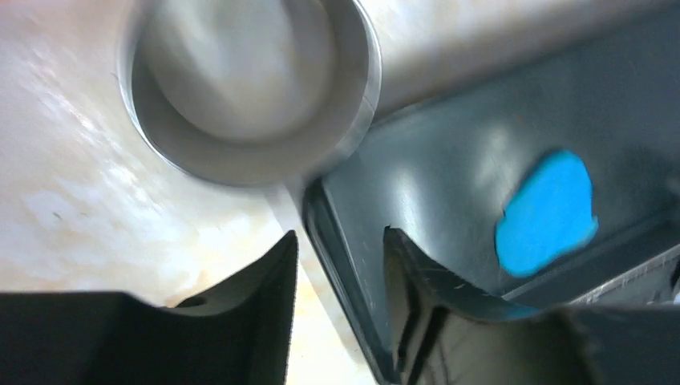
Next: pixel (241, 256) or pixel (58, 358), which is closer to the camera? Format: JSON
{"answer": "pixel (58, 358)"}
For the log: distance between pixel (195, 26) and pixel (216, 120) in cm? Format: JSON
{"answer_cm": 3.4}
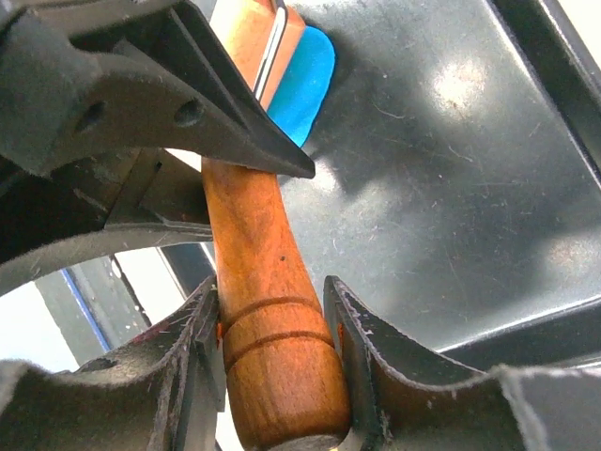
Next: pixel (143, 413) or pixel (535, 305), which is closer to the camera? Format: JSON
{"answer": "pixel (143, 413)"}
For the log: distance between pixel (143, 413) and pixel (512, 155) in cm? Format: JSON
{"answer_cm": 18.1}
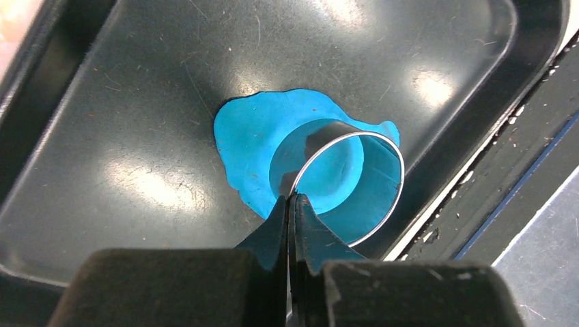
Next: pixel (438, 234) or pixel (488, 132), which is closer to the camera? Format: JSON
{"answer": "pixel (488, 132)"}
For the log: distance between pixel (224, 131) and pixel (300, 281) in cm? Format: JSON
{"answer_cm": 12.0}
